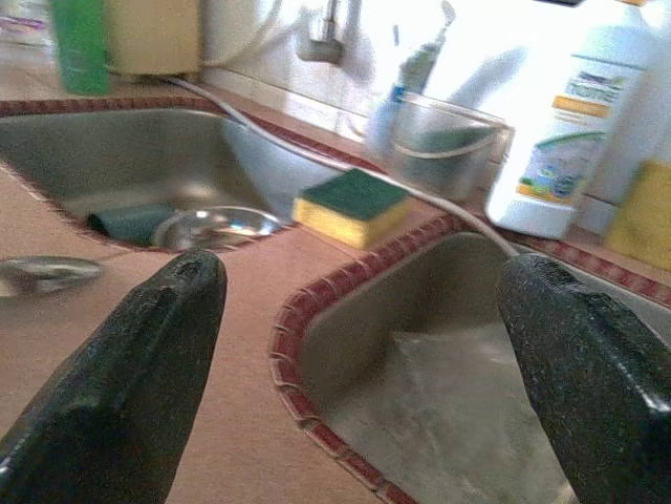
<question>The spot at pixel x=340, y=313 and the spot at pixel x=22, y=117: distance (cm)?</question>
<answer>Straight line: 47.9 cm.</answer>
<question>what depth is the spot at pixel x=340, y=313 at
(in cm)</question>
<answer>Maybe 29.3 cm.</answer>
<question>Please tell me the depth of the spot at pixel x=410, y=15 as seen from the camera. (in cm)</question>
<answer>Maybe 51.0 cm.</answer>
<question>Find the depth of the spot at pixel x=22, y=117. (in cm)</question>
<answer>50.4 cm, roughly.</answer>
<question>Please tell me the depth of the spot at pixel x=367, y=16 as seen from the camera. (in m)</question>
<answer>That's 0.546 m.</answer>
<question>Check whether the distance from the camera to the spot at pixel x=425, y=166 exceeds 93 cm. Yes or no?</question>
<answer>No</answer>
